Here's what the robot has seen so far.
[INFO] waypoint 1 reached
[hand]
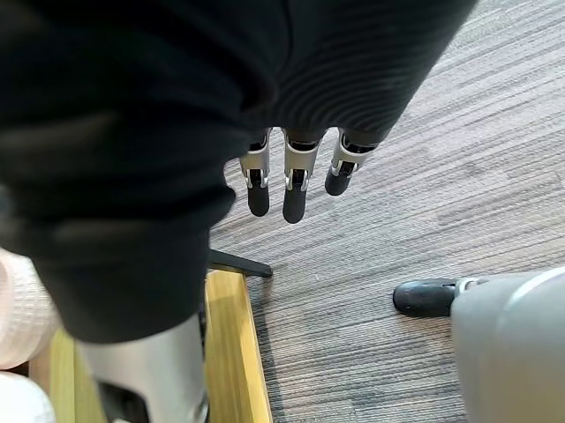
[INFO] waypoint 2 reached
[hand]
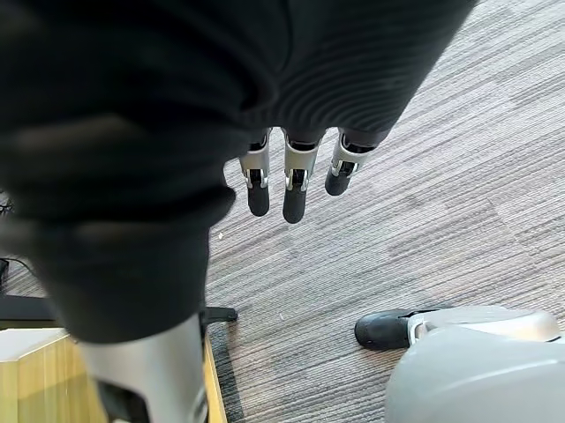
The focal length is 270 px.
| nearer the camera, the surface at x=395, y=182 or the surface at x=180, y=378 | The surface at x=180, y=378 |
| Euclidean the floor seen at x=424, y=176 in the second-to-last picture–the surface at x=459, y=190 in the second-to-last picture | 6.4 centimetres |
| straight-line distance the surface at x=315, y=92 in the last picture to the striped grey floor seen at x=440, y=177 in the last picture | 55.4 centimetres |
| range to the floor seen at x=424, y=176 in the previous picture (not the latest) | 51.6 centimetres |
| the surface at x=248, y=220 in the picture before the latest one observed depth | 65.0 centimetres |
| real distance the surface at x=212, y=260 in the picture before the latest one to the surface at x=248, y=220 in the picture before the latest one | 23.7 centimetres |
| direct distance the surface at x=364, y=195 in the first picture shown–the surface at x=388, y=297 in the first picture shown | 20.8 centimetres |
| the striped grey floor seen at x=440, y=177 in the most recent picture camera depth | 51.7 centimetres |
